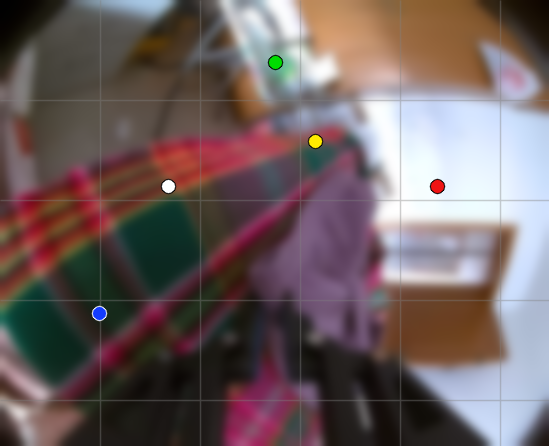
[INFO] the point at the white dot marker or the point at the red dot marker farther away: The point at the red dot marker
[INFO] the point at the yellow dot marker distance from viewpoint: 0.291m
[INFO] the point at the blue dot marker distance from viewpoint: 0.062m
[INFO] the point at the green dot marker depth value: 0.408m
